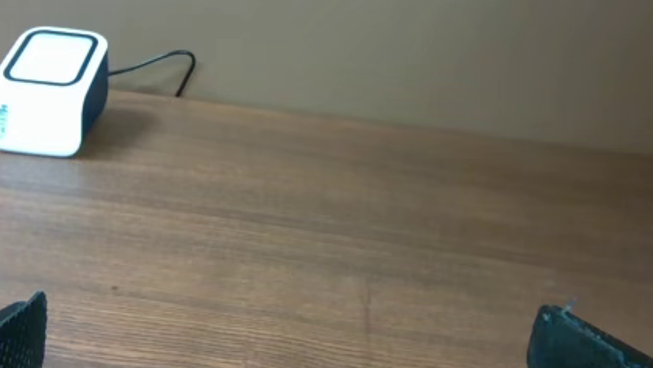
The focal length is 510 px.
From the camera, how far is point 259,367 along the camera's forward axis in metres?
0.306

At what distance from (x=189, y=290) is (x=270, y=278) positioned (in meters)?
0.058

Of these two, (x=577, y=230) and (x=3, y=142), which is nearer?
(x=3, y=142)

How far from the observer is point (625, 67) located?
2.045 feet

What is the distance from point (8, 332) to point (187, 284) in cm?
27.6

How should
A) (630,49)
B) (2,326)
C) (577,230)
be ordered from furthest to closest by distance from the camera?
(630,49), (577,230), (2,326)

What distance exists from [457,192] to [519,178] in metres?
0.094

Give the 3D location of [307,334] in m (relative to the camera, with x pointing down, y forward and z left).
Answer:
(0.096, 0.333, 0.013)

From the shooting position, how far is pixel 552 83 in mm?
630

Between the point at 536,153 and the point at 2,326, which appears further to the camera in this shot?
the point at 536,153

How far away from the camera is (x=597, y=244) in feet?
1.580

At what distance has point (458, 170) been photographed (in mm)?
562

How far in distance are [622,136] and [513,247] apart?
1.077 feet

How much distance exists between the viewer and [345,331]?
1.119ft

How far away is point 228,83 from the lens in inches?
24.06

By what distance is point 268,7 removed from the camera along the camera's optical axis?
56.5 cm

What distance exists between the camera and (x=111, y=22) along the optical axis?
565 millimetres

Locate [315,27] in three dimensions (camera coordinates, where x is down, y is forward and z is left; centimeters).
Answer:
(-18.3, 58.0, 1.3)

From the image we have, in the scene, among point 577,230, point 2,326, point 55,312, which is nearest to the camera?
point 2,326

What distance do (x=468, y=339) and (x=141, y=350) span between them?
21.1cm

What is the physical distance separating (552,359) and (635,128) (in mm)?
680

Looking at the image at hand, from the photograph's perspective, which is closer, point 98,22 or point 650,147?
point 98,22

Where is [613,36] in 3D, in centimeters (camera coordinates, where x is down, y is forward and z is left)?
(-17.3, 60.3, -33.4)
